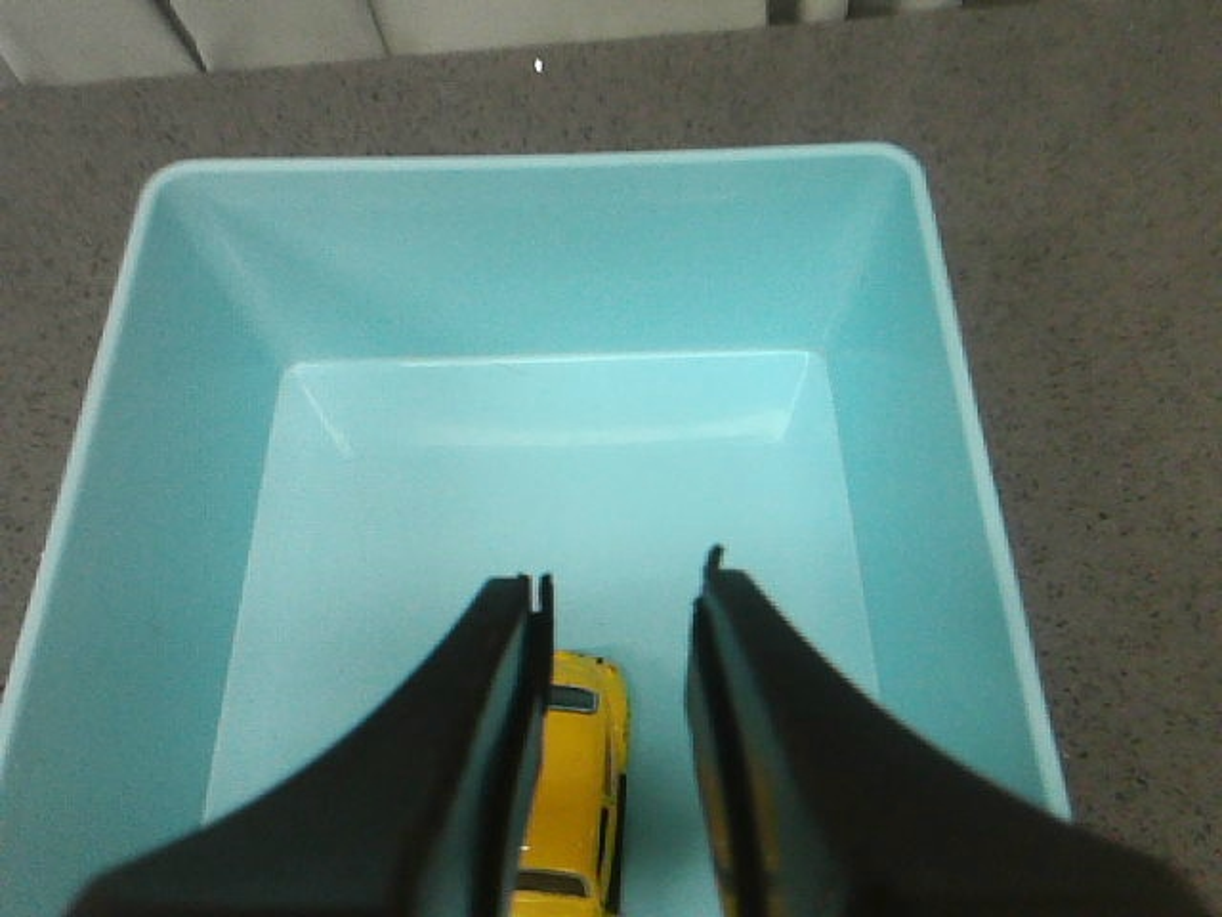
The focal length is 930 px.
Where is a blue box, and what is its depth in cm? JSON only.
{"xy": [388, 383], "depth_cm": 37.9}
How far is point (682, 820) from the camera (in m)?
0.30
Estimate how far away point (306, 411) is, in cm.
37.2
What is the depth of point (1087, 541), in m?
0.34
